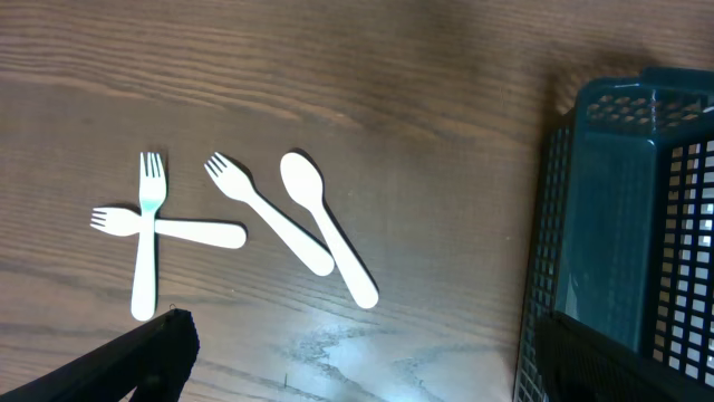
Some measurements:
need to line the fingers up with the white spoon at (301, 176), which way, left or right?
Options: left | right
left
Should the TCP slide left or right to align with the fork at (231, 179)?
Options: right | left
left
How much farther forward along the gripper's axis is the fork at (231, 179) than the fingertips?
Options: 125 mm | 250 mm
250 mm
If the gripper moves 100 mm in the direction it points, is it still short of the white spoon at (301, 176), or not?
Options: Yes | No
Yes
